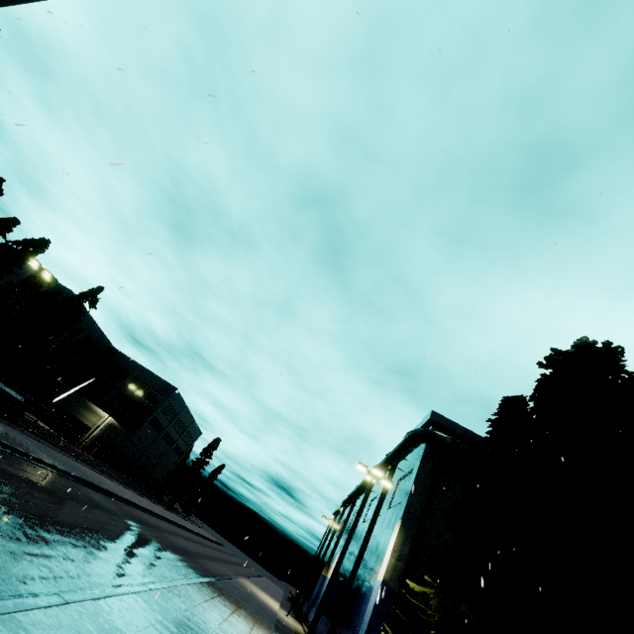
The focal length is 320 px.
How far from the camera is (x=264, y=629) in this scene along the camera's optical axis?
18.5 m

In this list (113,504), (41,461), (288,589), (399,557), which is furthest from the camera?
(288,589)

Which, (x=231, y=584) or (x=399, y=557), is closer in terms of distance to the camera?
(x=399, y=557)

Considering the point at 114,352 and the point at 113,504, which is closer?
the point at 113,504

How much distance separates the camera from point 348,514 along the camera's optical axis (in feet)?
148

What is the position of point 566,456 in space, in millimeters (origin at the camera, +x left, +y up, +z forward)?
(-8338, -4658, 10609)

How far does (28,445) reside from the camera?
809 inches

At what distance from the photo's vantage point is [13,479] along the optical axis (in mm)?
13172

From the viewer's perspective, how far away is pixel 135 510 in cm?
2938

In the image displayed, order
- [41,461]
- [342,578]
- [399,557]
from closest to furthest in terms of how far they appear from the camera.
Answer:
[399,557] → [41,461] → [342,578]

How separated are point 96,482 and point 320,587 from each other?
3051 centimetres

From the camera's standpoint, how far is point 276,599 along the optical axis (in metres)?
41.0

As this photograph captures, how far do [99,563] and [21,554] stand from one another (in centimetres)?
416

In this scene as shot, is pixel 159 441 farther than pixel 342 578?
Yes

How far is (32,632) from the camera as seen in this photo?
5.30 meters

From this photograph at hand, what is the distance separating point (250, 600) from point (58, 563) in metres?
22.0

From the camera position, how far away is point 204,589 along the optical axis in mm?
17297

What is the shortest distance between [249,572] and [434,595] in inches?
2306

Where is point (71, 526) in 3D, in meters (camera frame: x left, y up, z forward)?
(9.95, -8.50, 12.87)

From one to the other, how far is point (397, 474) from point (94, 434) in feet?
136

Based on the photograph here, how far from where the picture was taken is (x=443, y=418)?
2275 centimetres

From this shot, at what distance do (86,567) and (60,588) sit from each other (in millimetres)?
2818

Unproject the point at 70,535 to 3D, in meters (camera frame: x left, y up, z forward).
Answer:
(9.20, -8.17, 11.85)
